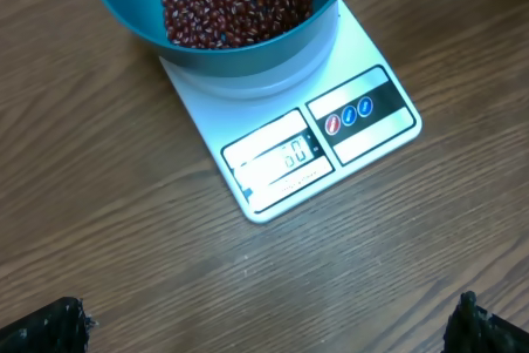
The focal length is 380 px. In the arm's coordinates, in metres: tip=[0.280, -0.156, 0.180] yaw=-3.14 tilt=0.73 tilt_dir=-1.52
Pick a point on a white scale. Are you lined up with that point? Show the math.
White scale: pixel (297, 123)
Going straight down, the gripper lands at: (279, 300)
Offset right in the picture ≈ 0.013 m
Offset up in the picture ≈ 0.127 m
Picture right, in the arm's axes = (cos(yaw), sin(yaw)) = (cos(-3.14), sin(-3.14)) = (-1.000, -0.002)
Picture up, in the arm's axes = (-sin(yaw), cos(yaw)) = (0.002, -1.000)
Move = offset right × picture right + offset up × picture up = 0.013 × (-1.000, -0.002) + 0.127 × (0.002, -1.000) = (-0.013, -0.127) m
Goal = tip + move = (0.280, -0.156) + (-0.013, -0.127) = (0.267, -0.283) m
Distance to move = √((-0.013)² + (-0.127)²) = 0.128 m
Lined up (within 0.02 m)? 0.128 ≥ 0.02, so no
